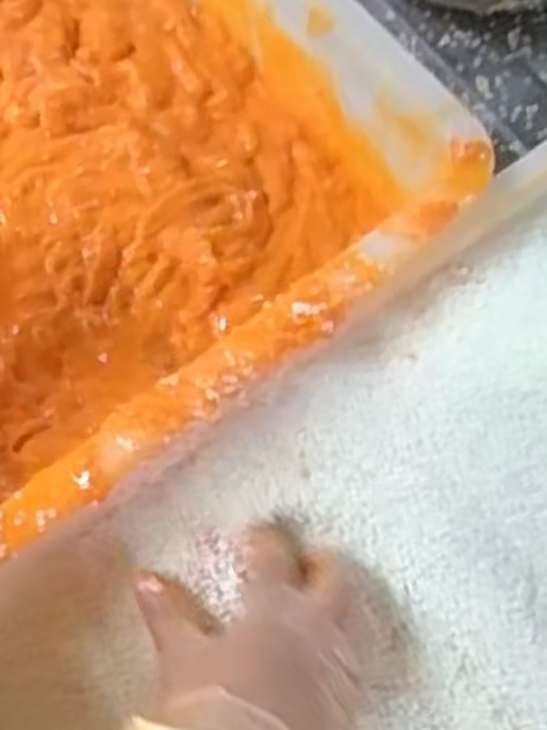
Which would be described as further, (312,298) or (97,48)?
(97,48)

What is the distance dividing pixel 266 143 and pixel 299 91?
0.04m

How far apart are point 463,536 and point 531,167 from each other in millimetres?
206

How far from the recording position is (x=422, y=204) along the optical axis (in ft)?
1.69

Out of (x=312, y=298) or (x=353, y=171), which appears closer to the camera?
(x=312, y=298)

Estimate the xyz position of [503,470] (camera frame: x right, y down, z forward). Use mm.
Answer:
(114, 55, 498)

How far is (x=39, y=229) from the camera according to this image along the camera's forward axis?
0.55 meters

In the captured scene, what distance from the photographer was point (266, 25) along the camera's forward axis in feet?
1.99

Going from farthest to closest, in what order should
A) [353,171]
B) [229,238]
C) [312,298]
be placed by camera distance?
[353,171]
[229,238]
[312,298]

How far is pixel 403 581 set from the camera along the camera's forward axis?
0.50m

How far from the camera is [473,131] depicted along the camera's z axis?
1.754 ft

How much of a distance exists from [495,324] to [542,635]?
16.0 cm

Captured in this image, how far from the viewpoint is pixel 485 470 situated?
1.634 ft

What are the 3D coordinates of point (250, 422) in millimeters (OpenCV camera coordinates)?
(-13, 31, 497)

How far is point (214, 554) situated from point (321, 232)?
213 mm

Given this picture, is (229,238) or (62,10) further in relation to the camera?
(62,10)

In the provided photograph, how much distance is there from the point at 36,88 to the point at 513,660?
16.71 inches

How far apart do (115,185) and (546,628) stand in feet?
1.11

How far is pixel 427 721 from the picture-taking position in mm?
486

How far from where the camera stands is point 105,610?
480 millimetres

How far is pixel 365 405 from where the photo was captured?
504 millimetres

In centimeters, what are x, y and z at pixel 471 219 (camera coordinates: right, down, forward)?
(10.3, -7.5, 53.6)

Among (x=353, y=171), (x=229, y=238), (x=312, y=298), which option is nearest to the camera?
(x=312, y=298)
